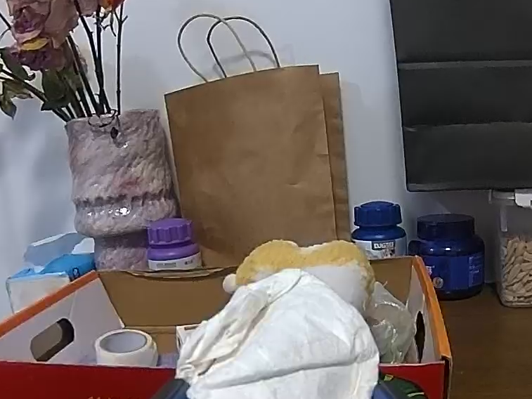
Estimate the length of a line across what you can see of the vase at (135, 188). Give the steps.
True size ≈ 12.8 cm
Edges: (71, 195), (173, 185)
Size in pixels = sqrt((173 - 71)^2 + (195 - 185)^2) = 102 px
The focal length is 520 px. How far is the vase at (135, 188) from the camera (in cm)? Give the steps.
Depth = focal length * true size / size in pixels = 520 * 12.8 / 102 = 65.3 cm
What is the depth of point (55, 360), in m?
0.42
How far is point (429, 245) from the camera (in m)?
0.56
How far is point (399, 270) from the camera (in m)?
0.47
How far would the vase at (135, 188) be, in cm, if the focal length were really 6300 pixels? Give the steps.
Depth = focal length * true size / size in pixels = 6300 * 12.8 / 102 = 790.6 cm
